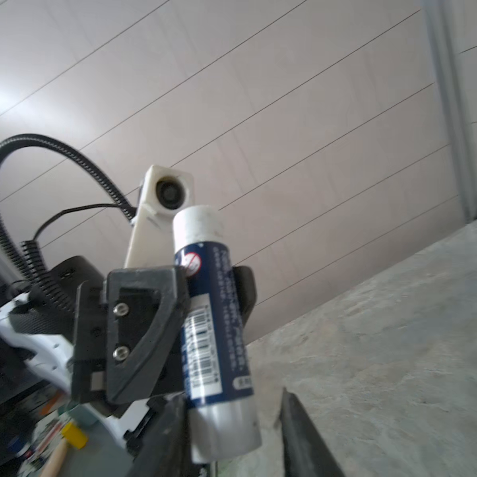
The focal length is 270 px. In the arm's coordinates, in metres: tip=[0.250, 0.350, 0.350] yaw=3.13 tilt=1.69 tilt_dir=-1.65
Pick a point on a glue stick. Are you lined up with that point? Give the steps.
Glue stick: at (216, 330)
Where the gripper would land if it went straight down: (231, 411)
Offset right in the picture ≈ 0.005 m, ignoring height (the point only appears left of the landing spot because of the viewpoint)
Offset up in the picture ≈ 0.013 m
Picture right, in the arm's axes = (cos(yaw), sin(yaw)) = (cos(3.13), sin(3.13)) = (-1.000, 0.012)
Picture up, in the arm's axes = (-sin(yaw), cos(yaw)) = (-0.012, -1.000)
Move = offset right × picture right + offset up × picture up = 0.005 × (-1.000, 0.012) + 0.013 × (-0.012, -1.000) = (-0.005, -0.013) m
Goal = tip + move = (0.250, 0.350) + (-0.005, -0.013) = (0.245, 0.337) m
Distance to move = √((-0.005)² + (-0.013)²) = 0.014 m
Lined up (within 0.02 m)? 0.014 < 0.02, so yes
